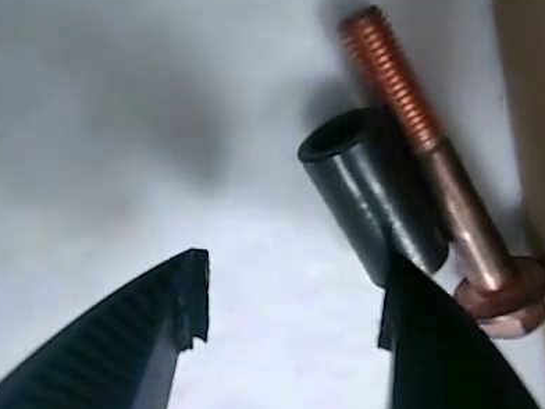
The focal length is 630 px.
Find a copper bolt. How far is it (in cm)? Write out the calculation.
Pixel: (503, 290)
Endpoints: (340, 35), (531, 330)
Size in pixels = sqrt((531 - 340)**2 + (330 - 35)**2) = 351 px
Actual size ~ 7.7 cm
Depth = focal length * actual size / size in pixels = 630 * 7.7 / 351 = 13.8 cm
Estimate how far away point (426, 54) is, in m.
0.13
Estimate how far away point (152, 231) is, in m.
0.14
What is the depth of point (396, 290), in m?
0.12
